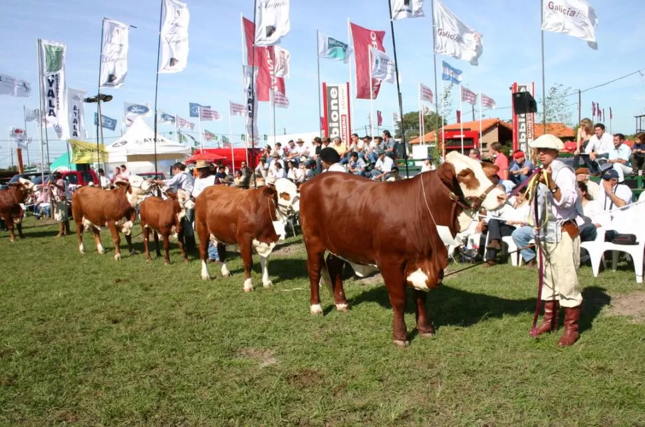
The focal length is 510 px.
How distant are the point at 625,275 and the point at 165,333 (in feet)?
21.3

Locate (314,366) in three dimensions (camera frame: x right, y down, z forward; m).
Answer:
(-0.07, 1.46, 4.82)

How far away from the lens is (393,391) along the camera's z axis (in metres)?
4.26

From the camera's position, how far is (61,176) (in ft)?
58.1

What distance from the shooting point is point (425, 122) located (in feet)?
124

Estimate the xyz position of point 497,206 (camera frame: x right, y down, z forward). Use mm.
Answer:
(1585, -60, 4621)

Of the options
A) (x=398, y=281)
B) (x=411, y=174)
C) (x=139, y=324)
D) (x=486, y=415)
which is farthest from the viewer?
(x=411, y=174)

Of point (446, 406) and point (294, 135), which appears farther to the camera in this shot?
point (294, 135)

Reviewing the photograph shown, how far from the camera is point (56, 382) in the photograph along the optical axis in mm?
4688

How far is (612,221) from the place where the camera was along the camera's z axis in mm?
7914

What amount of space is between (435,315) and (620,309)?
2.19 metres

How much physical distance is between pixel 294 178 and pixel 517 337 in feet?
31.2

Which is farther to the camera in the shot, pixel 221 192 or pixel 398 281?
pixel 221 192

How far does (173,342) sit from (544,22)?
43.2 ft

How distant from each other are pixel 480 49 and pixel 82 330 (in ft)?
47.7

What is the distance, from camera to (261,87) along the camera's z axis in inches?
806

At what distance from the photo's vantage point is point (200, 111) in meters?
37.2

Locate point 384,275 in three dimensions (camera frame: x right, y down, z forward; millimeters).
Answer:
(657, 668, 5438)

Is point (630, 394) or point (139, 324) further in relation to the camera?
point (139, 324)

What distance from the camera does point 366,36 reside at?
1956 centimetres

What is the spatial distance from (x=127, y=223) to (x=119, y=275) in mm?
2457

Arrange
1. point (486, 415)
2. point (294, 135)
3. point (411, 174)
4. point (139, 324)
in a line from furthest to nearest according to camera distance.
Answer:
point (294, 135) → point (411, 174) → point (139, 324) → point (486, 415)

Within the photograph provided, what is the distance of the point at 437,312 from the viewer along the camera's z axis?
6305 millimetres
